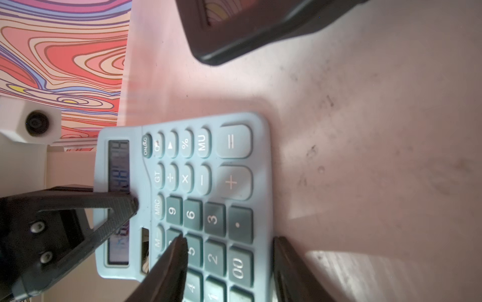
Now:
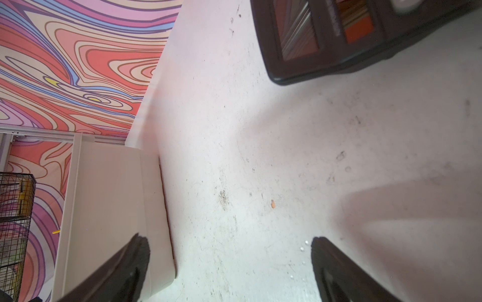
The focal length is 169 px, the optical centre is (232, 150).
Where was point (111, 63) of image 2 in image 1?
[76, 59]
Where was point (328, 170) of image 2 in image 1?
[298, 171]
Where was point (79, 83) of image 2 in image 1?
[48, 86]
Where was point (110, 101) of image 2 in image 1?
[87, 101]
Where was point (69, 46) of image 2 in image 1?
[23, 45]
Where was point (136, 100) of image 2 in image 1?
[115, 96]
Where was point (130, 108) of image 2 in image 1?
[111, 105]
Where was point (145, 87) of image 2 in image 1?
[120, 80]
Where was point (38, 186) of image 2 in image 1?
hidden
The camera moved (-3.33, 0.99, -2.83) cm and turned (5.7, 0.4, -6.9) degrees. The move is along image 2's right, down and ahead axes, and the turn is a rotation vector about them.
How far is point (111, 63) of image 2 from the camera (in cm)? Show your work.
Same point in image 1: (76, 59)
Lens distortion: small, but non-square pixels can throw off triangulation
Depth ≈ 48.2 cm
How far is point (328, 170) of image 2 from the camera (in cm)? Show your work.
Same point in image 1: (298, 171)
Lens distortion: small
Without the rotation = (298, 171) rotated by (-5.7, -0.4, 6.9) degrees = (294, 196)
Disparity in x = 294 - 328 = -34 px
Pixels from centre = 294 - 232 = 62 px
Depth = (focal length * move right - pixels from centre * move ahead) / disparity = (169 * (-3.33) - 62 * (-2.83)) / (-34) = (-562.77 - (-175.46)) / (-34) = -387.31 / (-34) = 11.4 cm
